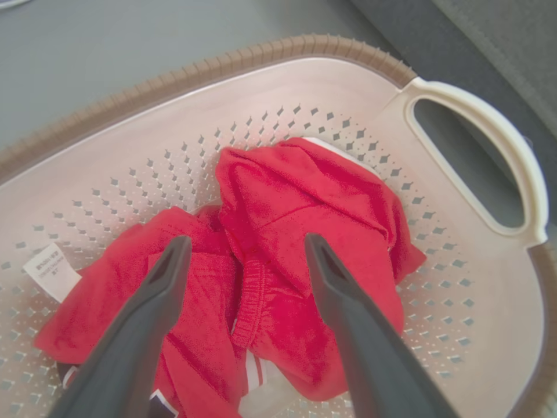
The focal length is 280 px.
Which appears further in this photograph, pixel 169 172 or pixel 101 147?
pixel 169 172

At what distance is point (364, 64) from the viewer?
16.8cm

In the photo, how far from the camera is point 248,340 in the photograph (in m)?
0.18

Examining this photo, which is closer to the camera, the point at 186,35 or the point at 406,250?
the point at 406,250

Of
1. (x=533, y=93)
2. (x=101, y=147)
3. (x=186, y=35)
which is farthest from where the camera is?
(x=186, y=35)

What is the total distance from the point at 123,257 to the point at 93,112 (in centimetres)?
9.7

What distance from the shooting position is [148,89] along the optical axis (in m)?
0.16

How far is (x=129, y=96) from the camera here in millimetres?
152

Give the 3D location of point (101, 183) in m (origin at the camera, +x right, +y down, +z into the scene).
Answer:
(-0.122, -0.018, 0.186)

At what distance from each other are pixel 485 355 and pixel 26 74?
47.7 cm

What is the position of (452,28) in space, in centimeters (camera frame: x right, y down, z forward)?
(14.2, -14.8, 24.2)

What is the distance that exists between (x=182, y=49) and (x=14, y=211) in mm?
291

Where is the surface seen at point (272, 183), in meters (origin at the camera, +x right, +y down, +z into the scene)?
(-0.004, -0.017, 0.198)

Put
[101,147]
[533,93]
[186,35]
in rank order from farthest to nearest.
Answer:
[186,35], [533,93], [101,147]

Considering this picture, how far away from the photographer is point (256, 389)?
8.45 inches

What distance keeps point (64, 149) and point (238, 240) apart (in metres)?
0.12

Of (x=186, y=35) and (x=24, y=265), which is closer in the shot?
(x=24, y=265)

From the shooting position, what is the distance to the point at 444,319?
18.3 cm

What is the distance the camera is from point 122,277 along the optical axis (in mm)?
182

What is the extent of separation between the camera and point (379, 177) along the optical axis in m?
0.20

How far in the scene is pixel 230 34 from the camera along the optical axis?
38.1 centimetres

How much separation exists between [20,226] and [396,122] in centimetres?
24.2

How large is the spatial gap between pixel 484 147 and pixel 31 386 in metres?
0.41
